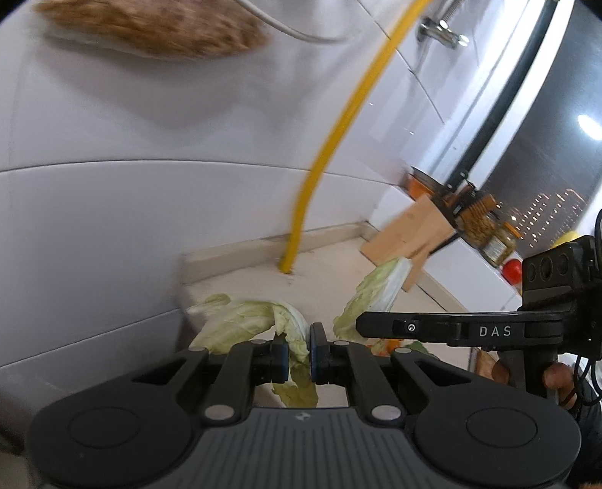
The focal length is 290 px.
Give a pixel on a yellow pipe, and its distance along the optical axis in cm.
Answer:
[337, 131], 39.1 cm

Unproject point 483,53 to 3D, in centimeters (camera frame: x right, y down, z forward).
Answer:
(54.4, -59.0, 57.8)

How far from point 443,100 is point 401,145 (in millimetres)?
196

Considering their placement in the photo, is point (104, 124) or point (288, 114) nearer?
point (104, 124)

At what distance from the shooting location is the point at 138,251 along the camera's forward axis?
0.280 metres

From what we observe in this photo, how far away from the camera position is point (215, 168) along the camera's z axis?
293mm

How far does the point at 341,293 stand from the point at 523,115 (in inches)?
29.94

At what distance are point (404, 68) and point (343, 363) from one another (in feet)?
1.620

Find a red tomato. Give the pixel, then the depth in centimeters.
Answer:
(511, 270), 59.4 centimeters

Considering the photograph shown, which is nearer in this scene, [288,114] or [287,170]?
[288,114]

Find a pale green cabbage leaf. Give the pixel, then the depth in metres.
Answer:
[238, 321], 0.148 metres

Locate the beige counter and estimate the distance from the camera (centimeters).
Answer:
(330, 279), 53.9 centimeters

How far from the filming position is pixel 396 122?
1.703 feet

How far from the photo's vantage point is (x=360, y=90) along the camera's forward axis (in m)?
0.359

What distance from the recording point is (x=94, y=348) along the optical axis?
29.9cm

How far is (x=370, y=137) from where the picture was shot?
49.0 cm

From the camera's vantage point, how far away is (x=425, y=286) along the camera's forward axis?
0.707m

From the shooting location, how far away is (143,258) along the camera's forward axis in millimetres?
293

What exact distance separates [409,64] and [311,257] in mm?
420

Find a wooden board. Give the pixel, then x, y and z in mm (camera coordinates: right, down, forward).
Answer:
(410, 234), at (253, -25, 623)

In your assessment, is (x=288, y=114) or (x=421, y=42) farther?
(x=421, y=42)

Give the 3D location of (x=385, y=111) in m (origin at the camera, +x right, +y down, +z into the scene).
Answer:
(0.153, -0.245, 0.462)
